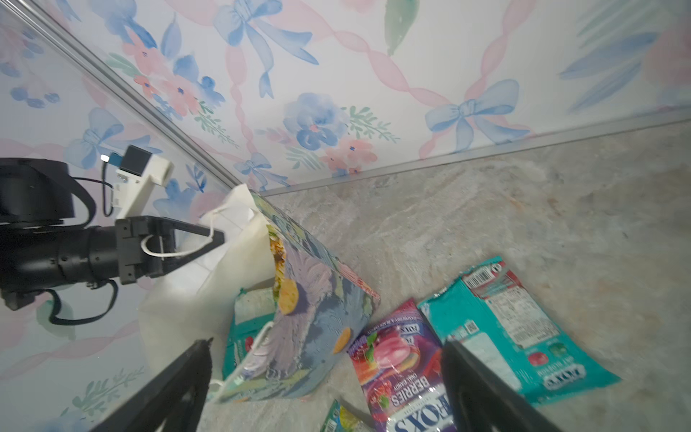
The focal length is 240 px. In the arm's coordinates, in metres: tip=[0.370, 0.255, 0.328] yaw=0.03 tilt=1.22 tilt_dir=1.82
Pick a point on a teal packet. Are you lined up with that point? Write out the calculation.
Teal packet: at (486, 312)
Going straight down, the gripper lands at: (452, 407)
Offset right in the image: about 0.074 m
Offset up in the image: about 0.088 m
Image right, in the arm's axes = (cos(yaw), sin(yaw)) = (cos(0.03), sin(0.03)) = (1.000, 0.030)
Image up, in the arm's axes = (-sin(yaw), cos(yaw)) = (-0.030, 1.000)
Move = offset right * image right + offset up * image up = 0.074 * (1.000, 0.030) + 0.088 * (-0.030, 1.000) = (0.071, 0.090) m
New position = tip + move = (0.370, 0.255) + (0.071, 0.090) = (0.441, 0.345) m
Length of the move = sqrt(0.071^2 + 0.090^2) = 0.115 m
Lined up (within 0.02 m)? 0.115 >= 0.02, so no
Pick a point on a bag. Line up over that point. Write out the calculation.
Bag: at (327, 302)
Going straight down, the gripper lands at: (452, 407)
Offset right in the image: about -0.077 m
Offset up in the image: about 0.082 m
Image right, in the arm's axes = (cos(yaw), sin(yaw)) = (cos(0.03), sin(0.03)) = (1.000, 0.030)
Image up, in the arm's axes = (-sin(yaw), cos(yaw)) = (-0.030, 1.000)
Move = offset right * image right + offset up * image up = -0.077 * (1.000, 0.030) + 0.082 * (-0.030, 1.000) = (-0.079, 0.080) m
New position = tip + move = (0.370, 0.255) + (-0.079, 0.080) = (0.291, 0.335) m
Length of the move = sqrt((-0.079)^2 + 0.080^2) = 0.112 m
Lined up before moving (within 0.02 m)? 0.112 >= 0.02, so no
